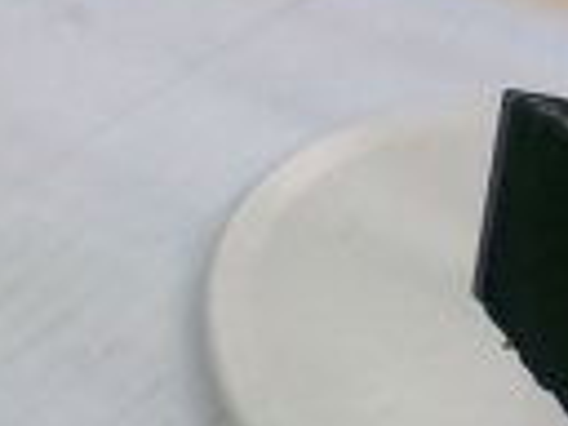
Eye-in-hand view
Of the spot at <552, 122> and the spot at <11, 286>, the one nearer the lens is the spot at <552, 122>.
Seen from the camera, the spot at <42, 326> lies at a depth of 29.4 centimeters.
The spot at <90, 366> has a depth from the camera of 28.4 centimeters.
